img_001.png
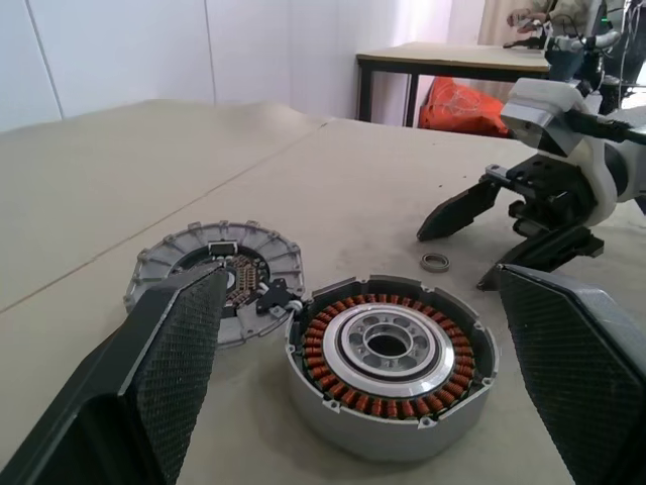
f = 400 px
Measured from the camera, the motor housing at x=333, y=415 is fourteen centimetres away.
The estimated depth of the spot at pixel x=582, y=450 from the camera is seven centimetres.
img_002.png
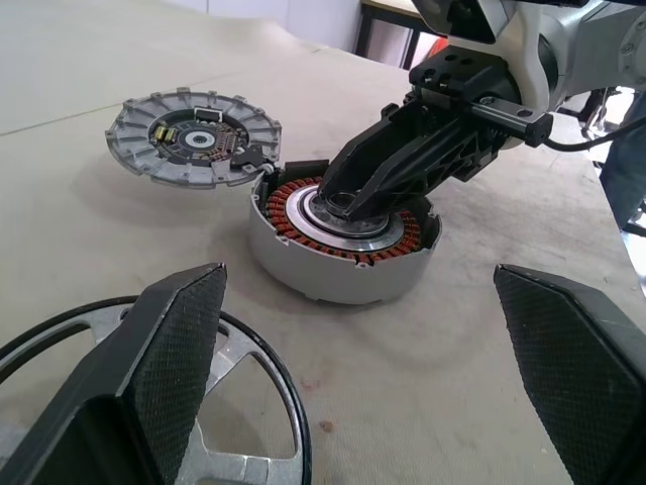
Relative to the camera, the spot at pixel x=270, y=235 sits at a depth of sixteen centimetres.
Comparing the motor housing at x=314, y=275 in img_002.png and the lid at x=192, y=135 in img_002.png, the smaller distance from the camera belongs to the motor housing.
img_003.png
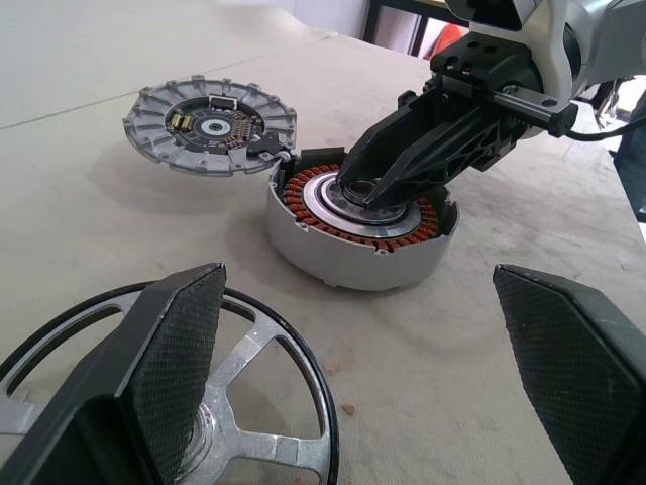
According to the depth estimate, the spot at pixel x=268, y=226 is eighteen centimetres from the camera.
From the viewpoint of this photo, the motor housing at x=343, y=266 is sixteen centimetres away.
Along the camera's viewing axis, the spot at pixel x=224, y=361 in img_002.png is ten centimetres out.
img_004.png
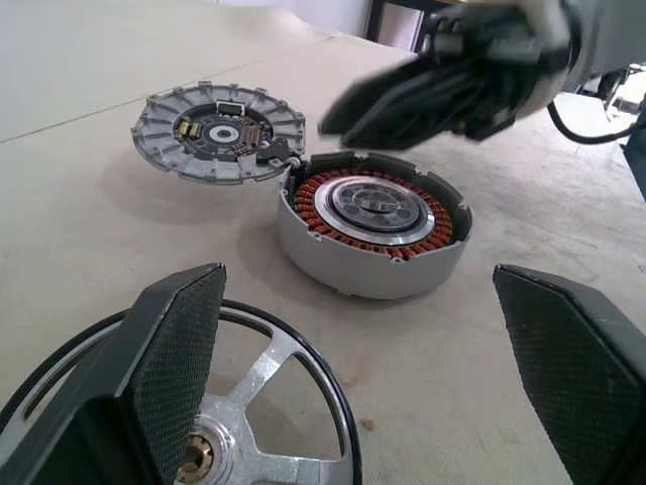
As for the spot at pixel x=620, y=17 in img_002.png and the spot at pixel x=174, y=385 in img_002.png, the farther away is the spot at pixel x=620, y=17 in img_002.png.
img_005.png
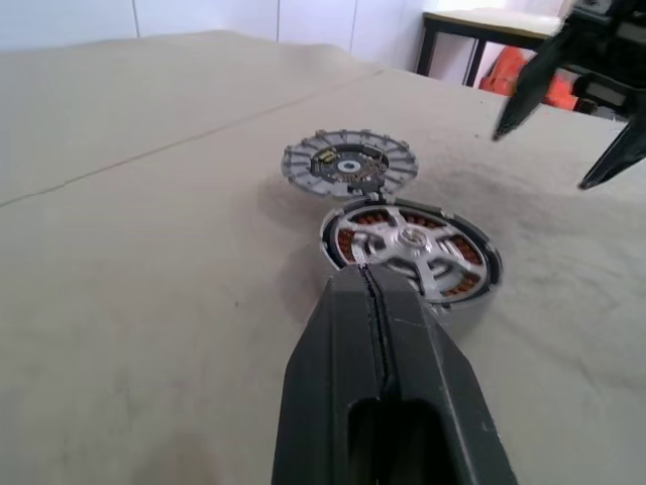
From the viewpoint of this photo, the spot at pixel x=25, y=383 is fourteen centimetres away.
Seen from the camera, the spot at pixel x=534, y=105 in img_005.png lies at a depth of twenty-four centimetres.
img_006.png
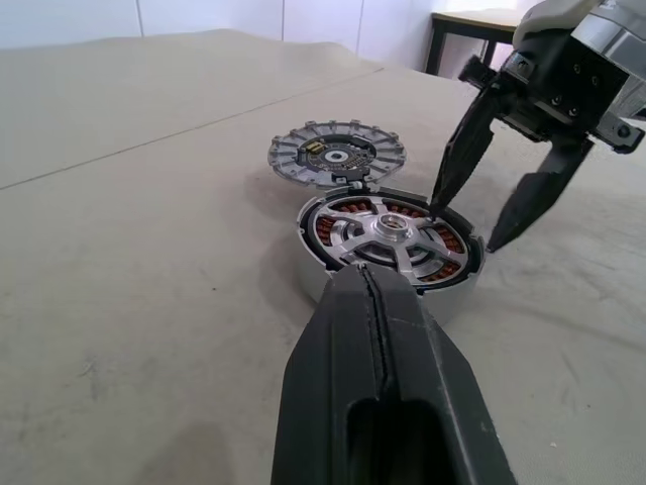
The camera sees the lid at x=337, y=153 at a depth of twenty-seven centimetres.
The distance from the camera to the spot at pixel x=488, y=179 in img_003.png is twenty-seven centimetres.
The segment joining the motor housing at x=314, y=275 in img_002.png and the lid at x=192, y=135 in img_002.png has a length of eleven centimetres.
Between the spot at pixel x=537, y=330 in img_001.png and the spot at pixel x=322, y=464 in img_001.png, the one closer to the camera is the spot at pixel x=537, y=330 in img_001.png.
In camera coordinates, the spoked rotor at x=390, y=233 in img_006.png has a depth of twenty centimetres.
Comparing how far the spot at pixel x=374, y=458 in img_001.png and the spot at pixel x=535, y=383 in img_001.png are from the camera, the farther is the spot at pixel x=374, y=458 in img_001.png.
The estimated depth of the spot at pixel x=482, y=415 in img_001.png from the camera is sixteen centimetres.
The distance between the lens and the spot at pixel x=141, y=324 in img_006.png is seventeen centimetres.
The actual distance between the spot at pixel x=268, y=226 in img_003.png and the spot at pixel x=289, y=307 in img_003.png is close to four centimetres.
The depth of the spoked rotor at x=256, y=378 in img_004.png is ten centimetres.
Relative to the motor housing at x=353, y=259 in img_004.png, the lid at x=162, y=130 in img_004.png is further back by four centimetres.
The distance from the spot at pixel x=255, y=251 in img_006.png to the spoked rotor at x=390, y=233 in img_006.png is seven centimetres.
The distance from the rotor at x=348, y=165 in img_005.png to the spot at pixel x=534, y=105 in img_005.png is twelve centimetres.
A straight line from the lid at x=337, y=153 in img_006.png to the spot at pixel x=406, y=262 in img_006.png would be eleven centimetres long.
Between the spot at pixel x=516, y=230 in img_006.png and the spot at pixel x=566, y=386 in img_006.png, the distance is eight centimetres.
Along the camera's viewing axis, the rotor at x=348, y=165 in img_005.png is twenty-six centimetres out.
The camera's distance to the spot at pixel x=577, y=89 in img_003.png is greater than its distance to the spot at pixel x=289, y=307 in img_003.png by three centimetres.
